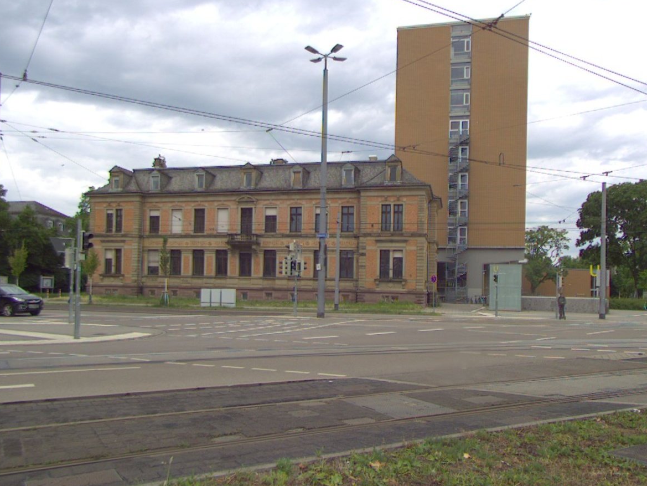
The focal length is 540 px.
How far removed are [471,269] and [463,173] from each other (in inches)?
512

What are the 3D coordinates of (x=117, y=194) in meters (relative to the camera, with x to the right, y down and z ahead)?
(-21.93, -4.87, 57.97)

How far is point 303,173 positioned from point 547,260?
39.6 m

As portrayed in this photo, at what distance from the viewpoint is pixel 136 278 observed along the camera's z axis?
57014 mm

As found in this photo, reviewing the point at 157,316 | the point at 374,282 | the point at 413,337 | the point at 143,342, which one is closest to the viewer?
the point at 143,342

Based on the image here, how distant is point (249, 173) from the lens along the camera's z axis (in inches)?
2186

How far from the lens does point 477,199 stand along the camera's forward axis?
251 ft

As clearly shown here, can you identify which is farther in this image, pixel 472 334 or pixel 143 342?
pixel 472 334

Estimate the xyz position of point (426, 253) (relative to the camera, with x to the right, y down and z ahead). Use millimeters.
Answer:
(10668, 1073, 56865)

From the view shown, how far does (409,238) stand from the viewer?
166 feet

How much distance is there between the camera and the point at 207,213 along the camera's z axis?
2213 inches

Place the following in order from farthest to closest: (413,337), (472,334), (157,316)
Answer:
1. (157,316)
2. (472,334)
3. (413,337)

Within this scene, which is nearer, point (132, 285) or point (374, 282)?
point (374, 282)

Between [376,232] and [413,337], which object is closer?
[413,337]

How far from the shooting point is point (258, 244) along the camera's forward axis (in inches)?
2154

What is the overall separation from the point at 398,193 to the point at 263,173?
14.6 m

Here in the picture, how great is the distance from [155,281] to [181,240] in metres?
5.03

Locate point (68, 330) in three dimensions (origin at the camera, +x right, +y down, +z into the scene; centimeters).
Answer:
(-826, 270, 1736)

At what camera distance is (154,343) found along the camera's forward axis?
13.8 meters

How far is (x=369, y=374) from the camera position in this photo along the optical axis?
359 inches

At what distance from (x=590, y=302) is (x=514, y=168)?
2832cm

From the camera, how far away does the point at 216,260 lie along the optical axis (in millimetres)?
56425

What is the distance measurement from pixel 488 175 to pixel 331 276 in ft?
113
